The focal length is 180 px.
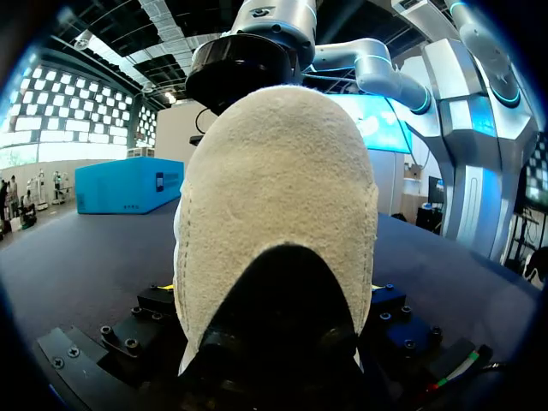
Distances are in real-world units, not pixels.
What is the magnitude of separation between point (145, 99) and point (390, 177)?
734.6 centimetres

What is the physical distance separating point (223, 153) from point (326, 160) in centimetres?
3.7

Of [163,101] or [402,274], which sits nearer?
[402,274]

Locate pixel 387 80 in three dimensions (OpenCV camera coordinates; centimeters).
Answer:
(32.0, -36.1, 32.9)

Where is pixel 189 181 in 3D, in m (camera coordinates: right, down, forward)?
(-0.032, -0.011, 0.064)

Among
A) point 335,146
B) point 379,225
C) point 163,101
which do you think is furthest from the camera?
point 163,101

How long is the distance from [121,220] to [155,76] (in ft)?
20.028

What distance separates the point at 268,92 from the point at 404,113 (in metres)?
2.235

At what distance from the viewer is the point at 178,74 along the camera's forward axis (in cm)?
380.3

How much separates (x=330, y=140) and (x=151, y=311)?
0.122 m

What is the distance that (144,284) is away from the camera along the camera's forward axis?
0.416ft

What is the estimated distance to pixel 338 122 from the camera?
0.203 feet

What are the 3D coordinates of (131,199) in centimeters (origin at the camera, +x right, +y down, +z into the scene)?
(-35.0, -2.4, 35.0)

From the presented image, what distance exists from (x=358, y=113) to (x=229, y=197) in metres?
2.077

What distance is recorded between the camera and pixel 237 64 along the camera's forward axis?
70 millimetres

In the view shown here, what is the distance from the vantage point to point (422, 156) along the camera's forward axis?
85.65 inches

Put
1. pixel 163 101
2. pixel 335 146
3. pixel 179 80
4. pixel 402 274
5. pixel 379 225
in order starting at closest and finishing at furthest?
pixel 335 146, pixel 402 274, pixel 379 225, pixel 179 80, pixel 163 101

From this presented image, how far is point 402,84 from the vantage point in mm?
334

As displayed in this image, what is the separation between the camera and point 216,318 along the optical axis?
0.051m

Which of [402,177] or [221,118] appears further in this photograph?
[402,177]

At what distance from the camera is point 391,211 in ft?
7.700

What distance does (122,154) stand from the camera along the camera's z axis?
399.9 centimetres

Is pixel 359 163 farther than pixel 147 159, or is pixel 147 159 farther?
pixel 147 159
